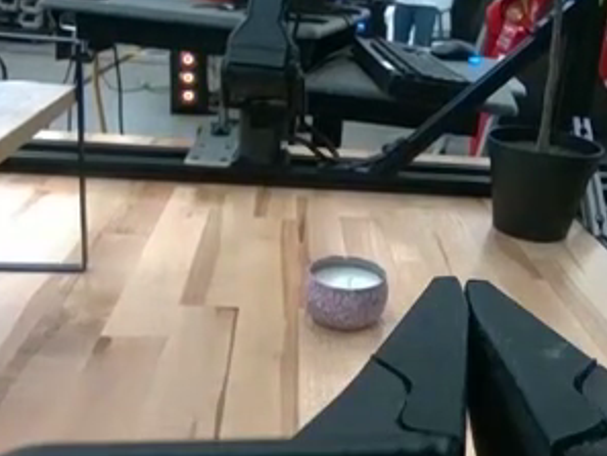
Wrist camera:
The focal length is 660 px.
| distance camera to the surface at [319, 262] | 24.0 inches |
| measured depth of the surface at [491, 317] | 3.5 inches |
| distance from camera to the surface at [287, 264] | 27.5 inches |
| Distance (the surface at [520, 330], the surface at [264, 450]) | 2.1 inches |
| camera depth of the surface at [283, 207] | 33.9 inches |
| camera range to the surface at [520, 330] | 3.3 inches |
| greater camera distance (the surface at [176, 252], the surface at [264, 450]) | the surface at [176, 252] |
